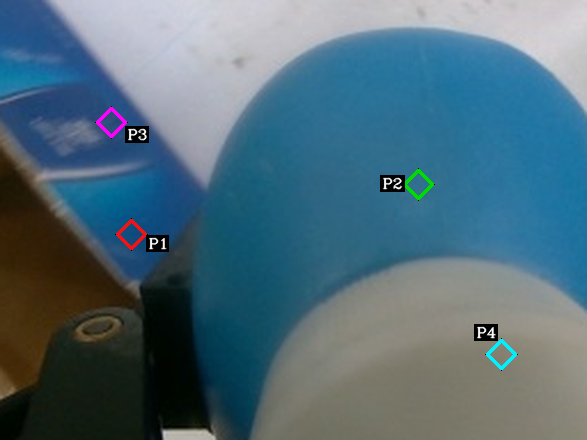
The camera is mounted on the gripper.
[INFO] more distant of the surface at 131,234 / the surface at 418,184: the surface at 131,234
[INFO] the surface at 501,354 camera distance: 56 mm
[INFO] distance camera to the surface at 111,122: 320 mm
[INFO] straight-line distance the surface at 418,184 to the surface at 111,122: 282 mm
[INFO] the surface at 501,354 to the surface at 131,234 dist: 230 mm
